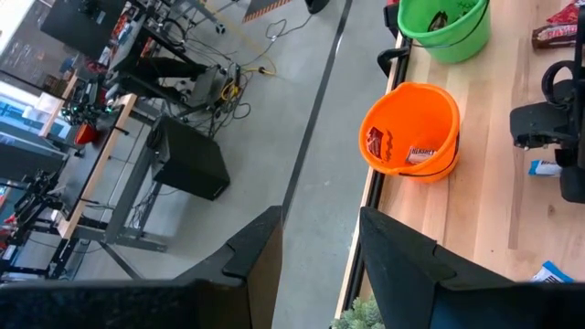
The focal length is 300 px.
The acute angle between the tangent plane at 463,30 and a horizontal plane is 80 deg.
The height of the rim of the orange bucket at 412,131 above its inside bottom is 12.3 cm.
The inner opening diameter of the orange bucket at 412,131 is 15.5 cm.
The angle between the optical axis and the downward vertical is 48 deg.
